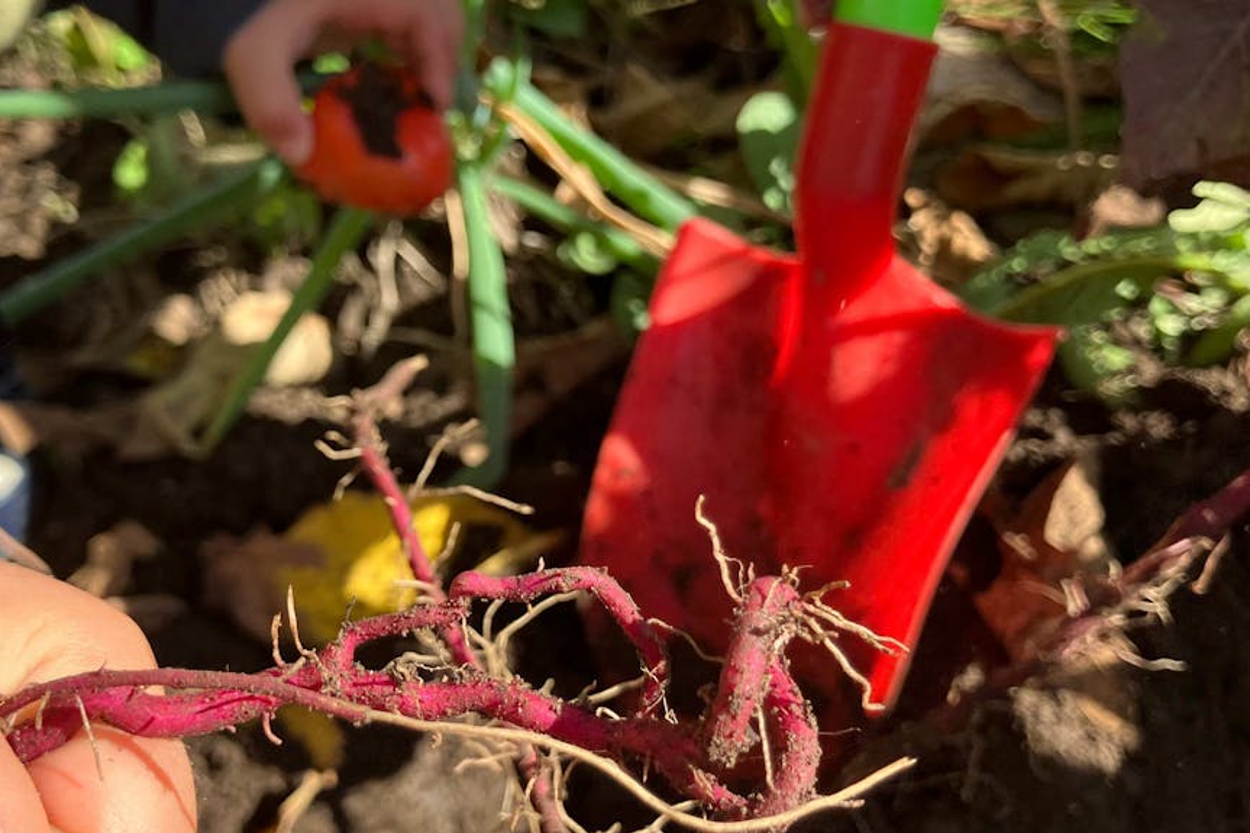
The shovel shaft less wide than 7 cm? yes
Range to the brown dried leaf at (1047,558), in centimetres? roughly 63.9 cm
